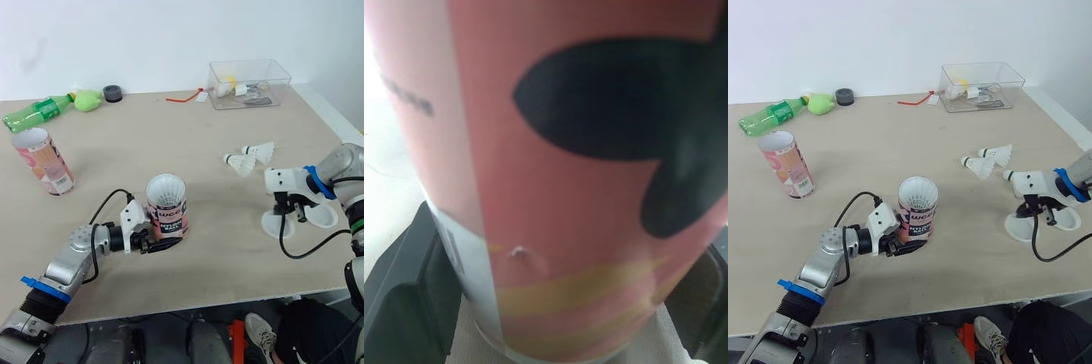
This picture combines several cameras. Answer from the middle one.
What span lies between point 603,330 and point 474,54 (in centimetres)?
5.6

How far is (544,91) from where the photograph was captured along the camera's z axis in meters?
0.039

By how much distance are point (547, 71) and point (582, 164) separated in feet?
0.046

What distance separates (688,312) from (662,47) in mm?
58

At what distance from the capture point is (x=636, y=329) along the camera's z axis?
7.1 centimetres

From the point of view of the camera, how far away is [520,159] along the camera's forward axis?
0.043 m

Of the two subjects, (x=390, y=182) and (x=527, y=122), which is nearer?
(x=527, y=122)

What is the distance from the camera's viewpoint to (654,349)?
0.077 metres

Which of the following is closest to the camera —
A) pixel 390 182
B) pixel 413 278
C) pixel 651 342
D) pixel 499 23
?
pixel 499 23

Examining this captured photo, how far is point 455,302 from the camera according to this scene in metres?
0.068

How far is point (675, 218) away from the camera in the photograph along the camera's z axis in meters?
0.053

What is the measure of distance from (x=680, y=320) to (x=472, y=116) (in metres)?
0.065

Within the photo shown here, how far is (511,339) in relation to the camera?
64 millimetres

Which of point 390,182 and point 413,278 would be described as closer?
point 413,278

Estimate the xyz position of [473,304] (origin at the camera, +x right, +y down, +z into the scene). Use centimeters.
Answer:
(-1.6, 2.7, 6.5)

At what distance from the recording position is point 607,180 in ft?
0.149

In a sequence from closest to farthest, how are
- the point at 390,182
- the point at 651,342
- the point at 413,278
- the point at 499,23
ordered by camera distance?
the point at 499,23 → the point at 413,278 → the point at 651,342 → the point at 390,182

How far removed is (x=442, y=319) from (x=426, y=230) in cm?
1.9

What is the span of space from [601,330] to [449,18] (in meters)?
0.060

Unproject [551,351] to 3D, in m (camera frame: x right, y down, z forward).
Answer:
(0.001, 0.036, 0.063)

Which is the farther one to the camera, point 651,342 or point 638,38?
point 651,342

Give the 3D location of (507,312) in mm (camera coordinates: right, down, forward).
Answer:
(-8, 25, 58)

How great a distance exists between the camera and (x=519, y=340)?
6.2 centimetres
